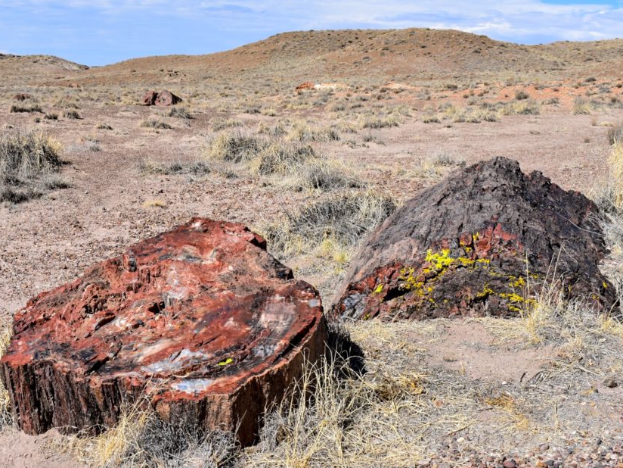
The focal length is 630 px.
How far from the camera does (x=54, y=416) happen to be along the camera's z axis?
3218mm

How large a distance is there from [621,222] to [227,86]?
112 feet

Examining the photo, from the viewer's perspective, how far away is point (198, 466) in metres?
2.89

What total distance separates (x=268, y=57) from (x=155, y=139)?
48075 mm

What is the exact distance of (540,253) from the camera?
442cm

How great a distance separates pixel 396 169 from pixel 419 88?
2120cm

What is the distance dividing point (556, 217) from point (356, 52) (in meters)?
53.7

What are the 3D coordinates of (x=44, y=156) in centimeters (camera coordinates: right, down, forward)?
(-503, -146, 1161)

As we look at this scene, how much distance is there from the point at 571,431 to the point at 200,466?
1.75 meters

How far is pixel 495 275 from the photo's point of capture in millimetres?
4316

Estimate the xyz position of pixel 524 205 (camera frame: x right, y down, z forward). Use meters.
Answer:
(1.61, -0.22, 4.80)

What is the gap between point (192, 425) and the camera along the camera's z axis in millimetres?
2959

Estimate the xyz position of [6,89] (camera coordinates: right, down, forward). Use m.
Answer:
(-16.25, -7.67, 32.64)

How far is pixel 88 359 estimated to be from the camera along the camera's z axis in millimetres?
3112

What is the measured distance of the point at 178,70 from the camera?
56.9 meters

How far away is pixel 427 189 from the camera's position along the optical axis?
554 centimetres

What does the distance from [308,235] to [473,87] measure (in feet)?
82.4

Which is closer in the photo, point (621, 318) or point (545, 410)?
point (545, 410)

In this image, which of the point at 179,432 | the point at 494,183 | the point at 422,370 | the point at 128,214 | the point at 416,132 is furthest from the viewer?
the point at 416,132

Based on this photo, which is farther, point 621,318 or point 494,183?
point 494,183

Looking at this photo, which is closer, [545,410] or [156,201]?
[545,410]

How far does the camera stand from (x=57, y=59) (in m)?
77.5

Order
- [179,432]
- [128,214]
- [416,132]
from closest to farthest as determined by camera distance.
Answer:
[179,432]
[128,214]
[416,132]
